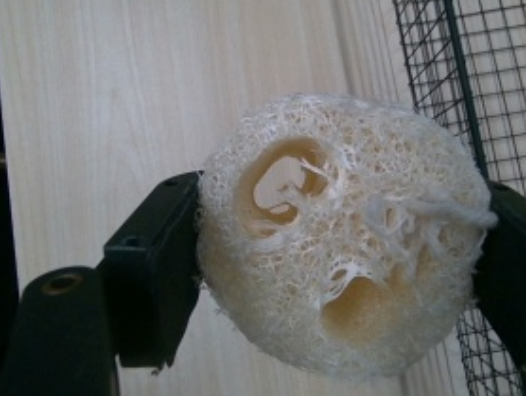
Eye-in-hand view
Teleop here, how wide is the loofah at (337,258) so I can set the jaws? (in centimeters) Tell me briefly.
The true width of the loofah at (337,258) is 5.2 centimeters.
